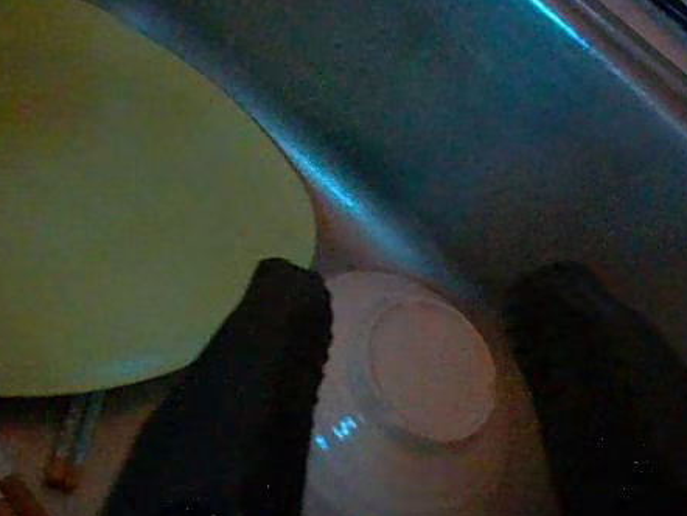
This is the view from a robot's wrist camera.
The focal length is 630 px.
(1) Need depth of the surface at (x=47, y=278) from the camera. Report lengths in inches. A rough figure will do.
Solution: 10 inches
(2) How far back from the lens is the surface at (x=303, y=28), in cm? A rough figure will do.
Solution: 32 centimeters
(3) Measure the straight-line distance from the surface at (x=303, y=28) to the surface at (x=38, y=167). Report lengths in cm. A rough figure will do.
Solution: 14 centimeters
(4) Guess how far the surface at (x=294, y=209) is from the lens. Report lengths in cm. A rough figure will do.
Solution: 33 centimeters
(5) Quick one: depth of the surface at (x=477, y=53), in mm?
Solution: 283 millimeters
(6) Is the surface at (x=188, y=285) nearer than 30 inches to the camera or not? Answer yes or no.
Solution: yes
